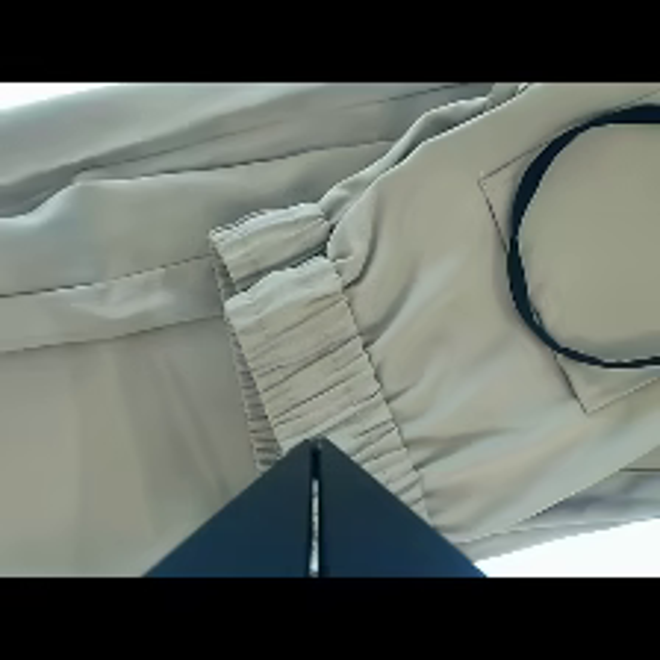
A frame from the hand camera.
(1) How far back from the lens is pixel (508, 413)? Tell me briefly.
Solution: Looks like 33.6 centimeters.
(2) Depth reading at pixel (187, 455)? Answer in a sentence.
Solution: I'd estimate 36.6 centimeters.
(3) How far does the camera sit from pixel (517, 284)? Tell me briefly.
Solution: Approximately 33.6 centimeters.
(4) What's the depth to pixel (192, 402)? Answer in a sentence.
Solution: Pixel (192, 402) sits about 36.6 centimeters away.
(5) Please tell me the depth of pixel (416, 293) as seen from the camera. Tell me briefly.
Solution: Depth: 33.8 centimeters.
(6) Tell me how far into the scene pixel (416, 296) sits, measured from the camera. Answer in a sentence.
Solution: The camera is 33.8 centimeters from pixel (416, 296).
